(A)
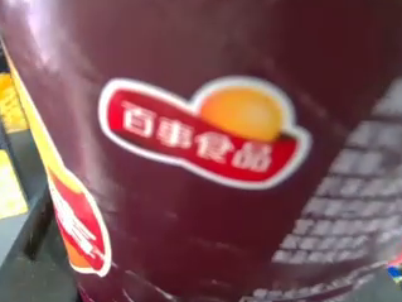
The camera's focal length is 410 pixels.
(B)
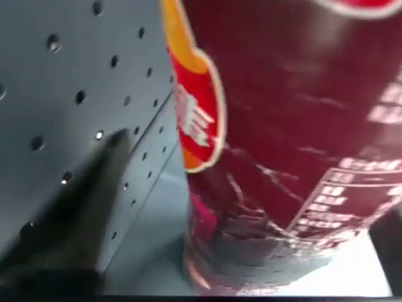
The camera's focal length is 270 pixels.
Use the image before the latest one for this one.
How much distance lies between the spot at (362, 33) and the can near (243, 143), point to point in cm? Straight line: 1.3 centimetres.
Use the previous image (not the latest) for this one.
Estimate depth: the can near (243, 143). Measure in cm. 4.0 centimetres from the camera.
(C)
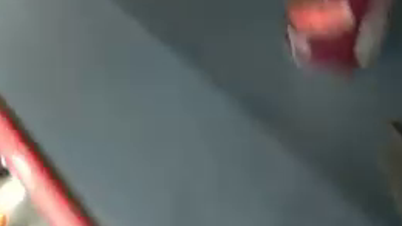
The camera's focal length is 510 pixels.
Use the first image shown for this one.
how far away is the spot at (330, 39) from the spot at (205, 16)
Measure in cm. roughly 1.0 centimetres
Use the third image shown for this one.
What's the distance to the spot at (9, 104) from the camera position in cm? Looks like 39.4 centimetres.
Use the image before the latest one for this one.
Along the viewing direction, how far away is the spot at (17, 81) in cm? 9.7 centimetres.
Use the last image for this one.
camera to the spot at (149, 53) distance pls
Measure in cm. Close to 40.2 centimetres.
